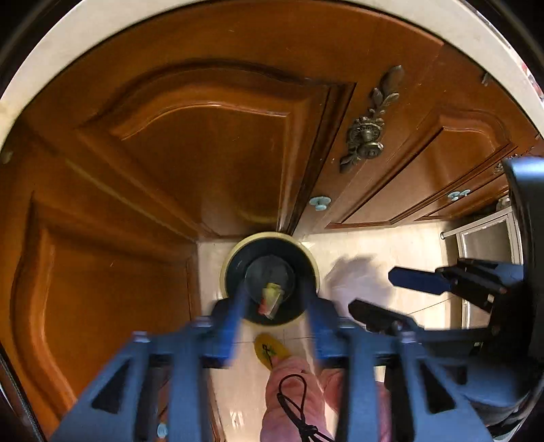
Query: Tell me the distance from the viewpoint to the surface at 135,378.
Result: Somewhere near 46 mm.
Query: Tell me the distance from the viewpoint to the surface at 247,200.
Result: Somewhere near 354 mm.
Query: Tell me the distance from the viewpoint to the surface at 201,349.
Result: Somewhere near 67 mm.
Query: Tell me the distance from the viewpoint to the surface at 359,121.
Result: Somewhere near 156 mm.
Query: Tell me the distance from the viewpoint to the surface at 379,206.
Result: Somewhere near 466 mm.
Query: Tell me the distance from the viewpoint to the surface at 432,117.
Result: Somewhere near 156 mm.
